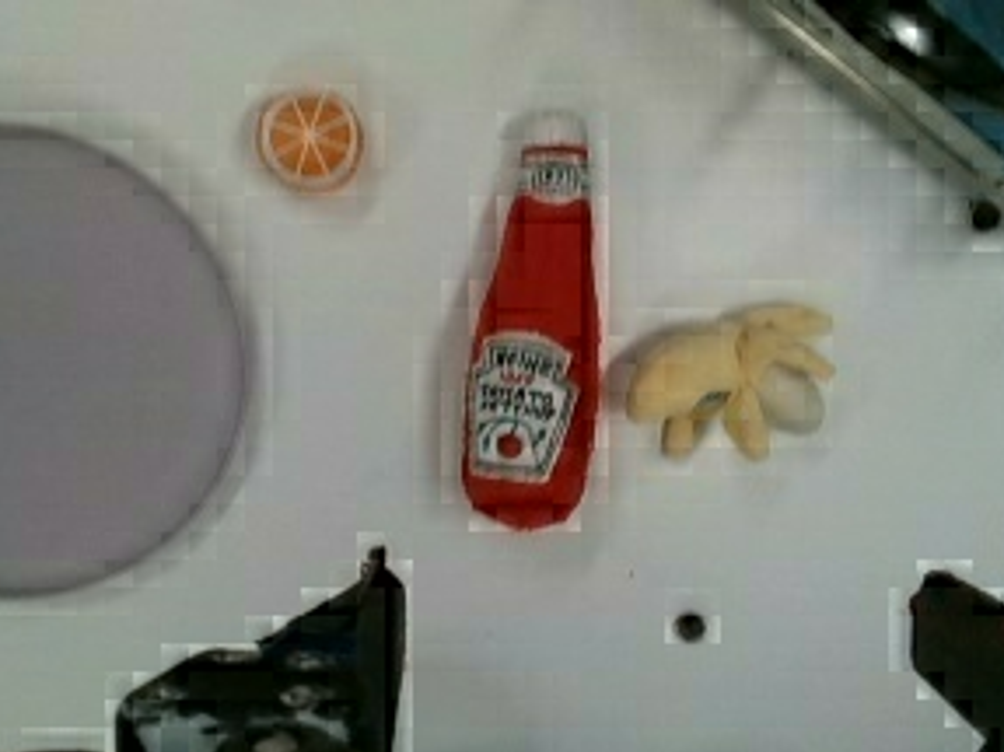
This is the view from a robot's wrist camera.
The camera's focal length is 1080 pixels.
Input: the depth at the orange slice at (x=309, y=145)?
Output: around 467 mm
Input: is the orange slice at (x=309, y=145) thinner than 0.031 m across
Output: no
